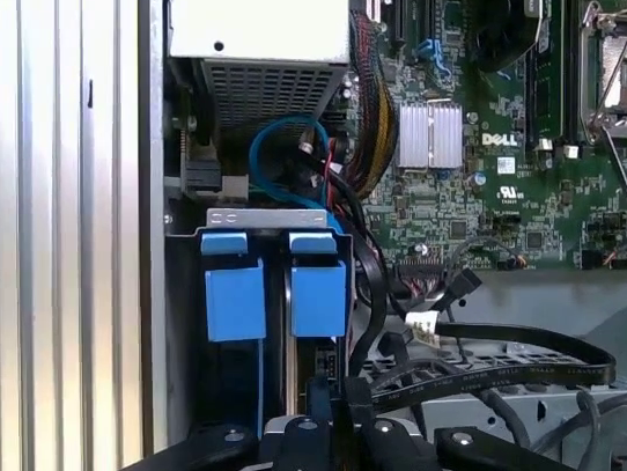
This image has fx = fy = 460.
Taking depth into account, point [278, 321] and point [309, 111] are 10 centimetres apart.
Point [466, 402] appears at a camera distance of 24 centimetres.
Point [4, 12] lies at a distance from point [41, 200] of about 13 centimetres.
The camera depth at point [278, 321] is 17 centimetres.
In the real scene, point [368, 53] and point [466, 402] are separated by 19 centimetres, point to point.
